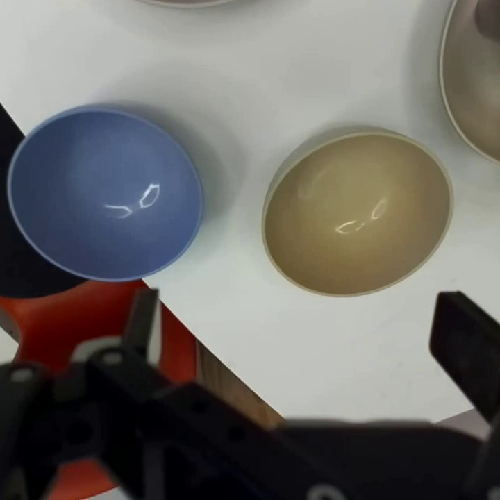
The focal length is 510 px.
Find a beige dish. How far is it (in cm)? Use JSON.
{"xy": [497, 101], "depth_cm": 42.3}
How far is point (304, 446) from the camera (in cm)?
8.6
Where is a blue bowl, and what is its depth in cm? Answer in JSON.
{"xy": [104, 194], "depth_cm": 45.9}
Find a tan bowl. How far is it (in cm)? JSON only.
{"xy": [357, 215], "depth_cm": 46.3}
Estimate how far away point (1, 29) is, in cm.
39.9
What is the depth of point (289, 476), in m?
0.073
